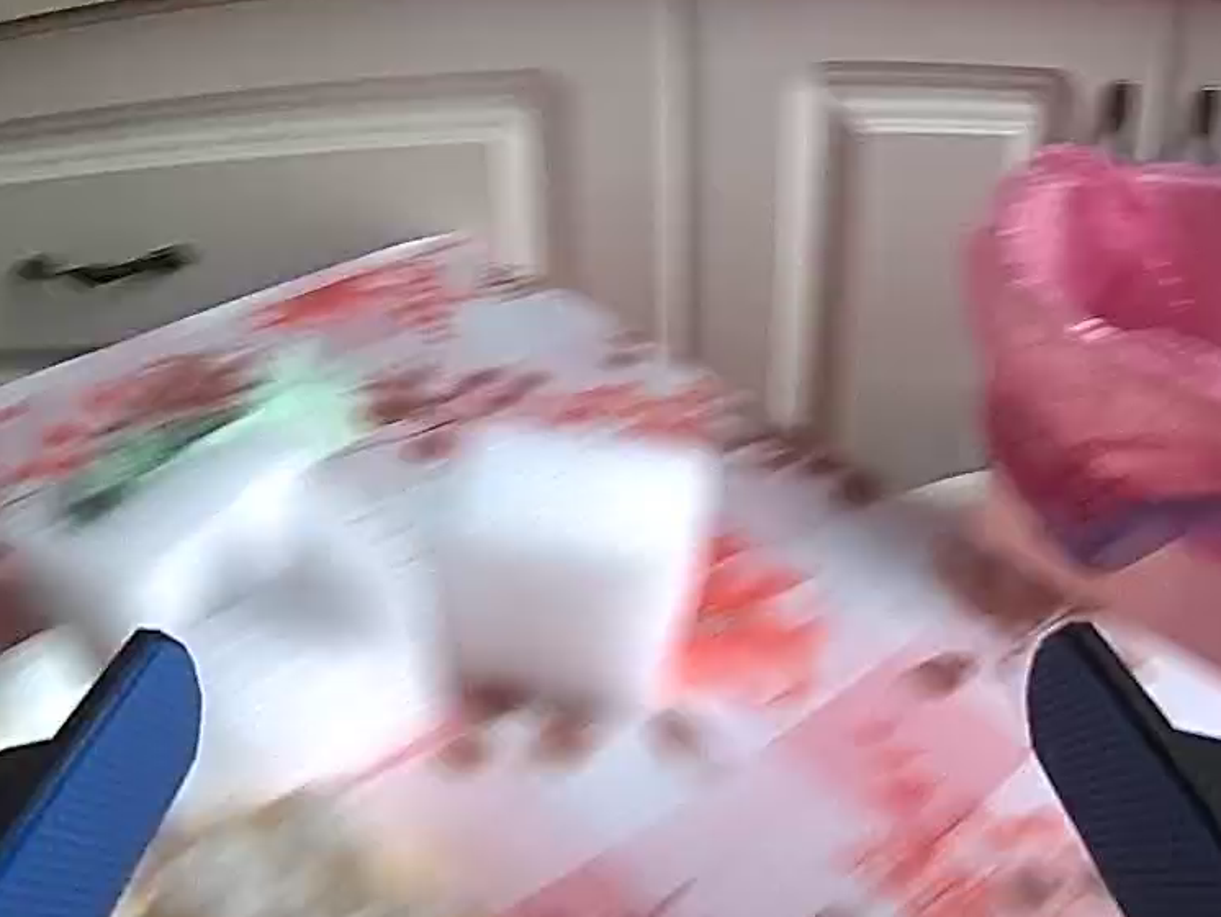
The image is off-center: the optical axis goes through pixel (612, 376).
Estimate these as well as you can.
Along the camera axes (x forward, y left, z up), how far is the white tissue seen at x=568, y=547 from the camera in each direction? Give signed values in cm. [24.9, 1.1, -4.8]
